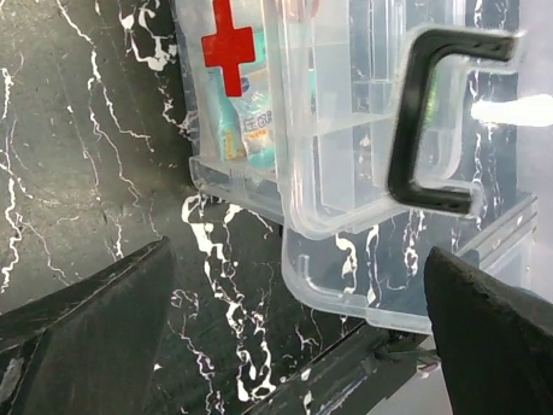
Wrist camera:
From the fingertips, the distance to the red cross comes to 7 inches.
